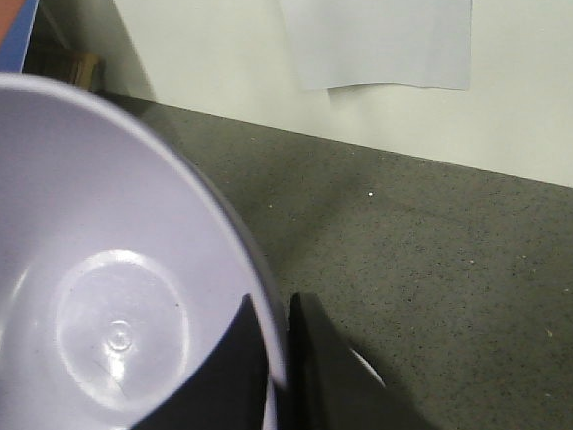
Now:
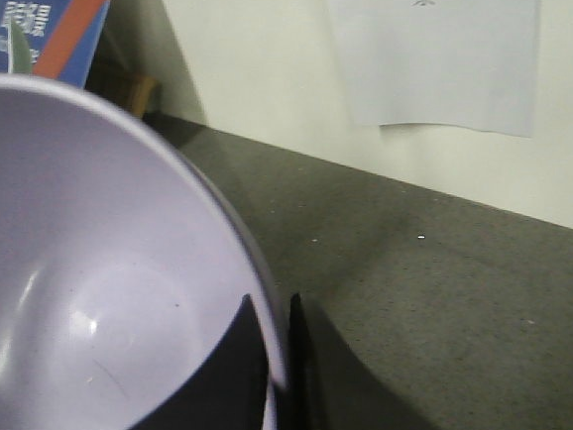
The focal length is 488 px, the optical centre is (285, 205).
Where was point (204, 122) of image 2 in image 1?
[151, 97]
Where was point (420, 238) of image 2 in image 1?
[370, 195]
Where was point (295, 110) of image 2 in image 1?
[243, 79]
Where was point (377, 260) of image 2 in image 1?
[330, 218]
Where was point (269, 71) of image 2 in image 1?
[214, 42]
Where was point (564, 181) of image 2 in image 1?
[496, 131]
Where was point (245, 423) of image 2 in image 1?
on the gripper
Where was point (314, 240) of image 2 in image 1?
[270, 205]
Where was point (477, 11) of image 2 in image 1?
out of view
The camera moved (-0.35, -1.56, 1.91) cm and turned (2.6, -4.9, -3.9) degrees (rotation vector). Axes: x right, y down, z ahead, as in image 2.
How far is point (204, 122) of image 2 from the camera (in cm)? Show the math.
Match in image 1: (151, 97)
Lens distortion: small
Corrected for the turn = (151, 97) rotated by (-2.6, 4.9, 3.9) degrees = (203, 115)
Disparity in y = 115 − 122 = -7 px, too small to triangulate
Depth ≈ 97.1 cm
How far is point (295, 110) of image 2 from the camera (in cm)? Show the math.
Match in image 1: (243, 79)
Lens distortion: small
Corrected for the turn = (243, 79) rotated by (-2.6, 4.9, 3.9) degrees = (293, 102)
Disparity in y = 102 − 110 = -8 px, too small to triangulate
Depth ≈ 75.3 cm
